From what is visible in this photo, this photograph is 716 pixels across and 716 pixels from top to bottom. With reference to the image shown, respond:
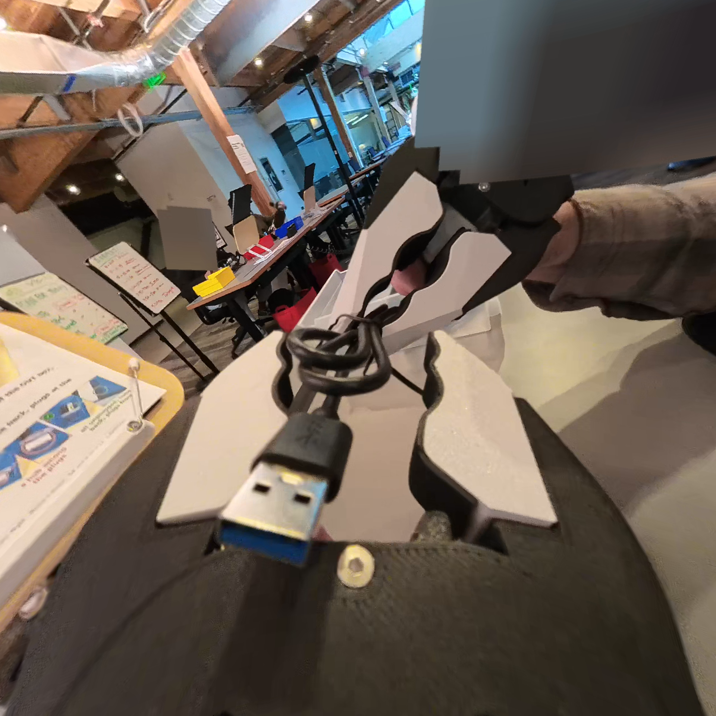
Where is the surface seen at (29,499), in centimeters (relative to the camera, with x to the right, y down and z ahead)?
(-23.5, 10.1, 21.4)

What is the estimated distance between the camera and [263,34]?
10.803ft

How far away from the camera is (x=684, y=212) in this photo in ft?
0.69

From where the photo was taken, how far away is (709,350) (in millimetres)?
266

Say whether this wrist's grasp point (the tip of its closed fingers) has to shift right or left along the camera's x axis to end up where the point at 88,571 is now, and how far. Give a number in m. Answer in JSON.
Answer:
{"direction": "left", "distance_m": 0.047}

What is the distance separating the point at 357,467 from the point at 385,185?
289 mm

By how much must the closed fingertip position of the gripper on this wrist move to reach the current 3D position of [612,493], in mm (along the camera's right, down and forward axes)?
(188, 110, 79)

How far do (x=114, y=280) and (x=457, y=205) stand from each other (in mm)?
1607

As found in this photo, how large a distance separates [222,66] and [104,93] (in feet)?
5.33

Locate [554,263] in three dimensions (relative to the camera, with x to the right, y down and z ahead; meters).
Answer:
(0.148, -0.071, 0.226)

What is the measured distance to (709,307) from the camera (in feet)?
0.81

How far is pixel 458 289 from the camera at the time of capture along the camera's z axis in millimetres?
145

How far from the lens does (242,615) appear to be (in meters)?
0.04

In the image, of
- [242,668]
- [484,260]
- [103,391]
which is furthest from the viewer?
[103,391]

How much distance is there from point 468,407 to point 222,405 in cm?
7.1

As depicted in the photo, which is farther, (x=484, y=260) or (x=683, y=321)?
(x=683, y=321)

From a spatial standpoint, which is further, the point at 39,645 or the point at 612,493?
the point at 612,493

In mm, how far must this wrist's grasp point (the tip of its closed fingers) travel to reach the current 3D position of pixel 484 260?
73

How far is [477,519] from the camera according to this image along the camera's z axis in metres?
0.06

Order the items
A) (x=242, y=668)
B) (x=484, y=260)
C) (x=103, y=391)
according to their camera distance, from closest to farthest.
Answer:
(x=242, y=668)
(x=484, y=260)
(x=103, y=391)

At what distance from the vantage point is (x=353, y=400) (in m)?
0.44

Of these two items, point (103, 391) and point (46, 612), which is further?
point (103, 391)

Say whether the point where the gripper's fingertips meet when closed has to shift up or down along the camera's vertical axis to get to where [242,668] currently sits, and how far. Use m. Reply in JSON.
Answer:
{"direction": "down", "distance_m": 0.051}

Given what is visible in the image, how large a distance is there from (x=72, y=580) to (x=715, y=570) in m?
0.29

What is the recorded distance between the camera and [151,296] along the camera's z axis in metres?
1.41

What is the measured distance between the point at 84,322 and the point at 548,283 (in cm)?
149.4

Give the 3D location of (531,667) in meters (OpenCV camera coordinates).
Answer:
(0.023, 0.041, 0.039)
